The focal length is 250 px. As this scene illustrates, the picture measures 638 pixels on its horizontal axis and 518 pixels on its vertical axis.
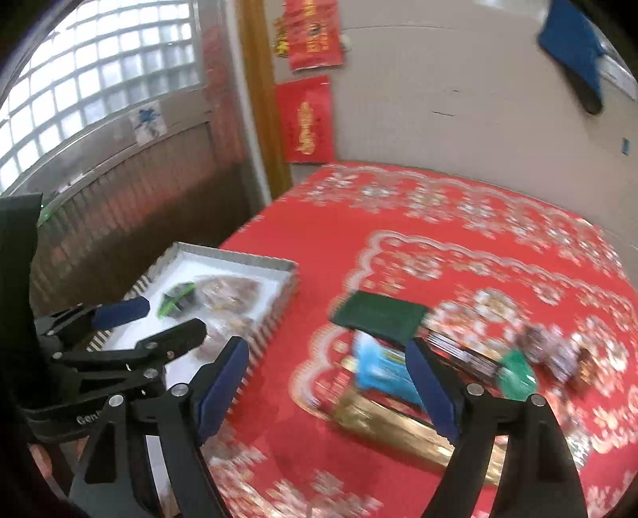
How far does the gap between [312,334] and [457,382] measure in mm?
187

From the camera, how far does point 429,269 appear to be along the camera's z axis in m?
0.299

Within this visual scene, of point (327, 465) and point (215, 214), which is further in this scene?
point (215, 214)

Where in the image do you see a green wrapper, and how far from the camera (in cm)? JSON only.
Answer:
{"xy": [518, 375], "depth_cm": 16.3}

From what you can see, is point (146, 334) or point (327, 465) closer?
point (327, 465)

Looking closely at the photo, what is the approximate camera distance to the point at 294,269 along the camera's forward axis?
10.66 inches

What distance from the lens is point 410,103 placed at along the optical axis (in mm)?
463

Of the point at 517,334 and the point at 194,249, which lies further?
the point at 194,249

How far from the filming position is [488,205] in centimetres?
41.1

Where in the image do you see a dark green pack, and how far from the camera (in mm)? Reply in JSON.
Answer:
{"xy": [379, 315], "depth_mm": 238}

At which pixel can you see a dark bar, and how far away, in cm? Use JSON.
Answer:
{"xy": [463, 355], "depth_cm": 17.7}

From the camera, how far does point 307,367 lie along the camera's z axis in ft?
0.730

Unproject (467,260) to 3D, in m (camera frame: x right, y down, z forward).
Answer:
(0.200, -0.019, 0.304)

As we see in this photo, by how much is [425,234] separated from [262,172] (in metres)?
0.530

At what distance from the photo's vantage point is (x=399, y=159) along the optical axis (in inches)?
22.66

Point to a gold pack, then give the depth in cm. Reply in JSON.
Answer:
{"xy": [399, 430], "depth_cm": 14.7}

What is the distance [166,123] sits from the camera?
0.371m

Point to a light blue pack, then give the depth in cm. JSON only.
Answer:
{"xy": [383, 371], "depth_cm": 17.5}

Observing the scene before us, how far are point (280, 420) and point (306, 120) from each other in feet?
2.266

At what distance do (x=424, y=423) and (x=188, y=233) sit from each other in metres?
0.604

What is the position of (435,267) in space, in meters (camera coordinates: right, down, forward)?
(0.145, -0.010, 0.301)

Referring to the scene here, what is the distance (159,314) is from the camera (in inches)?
9.36
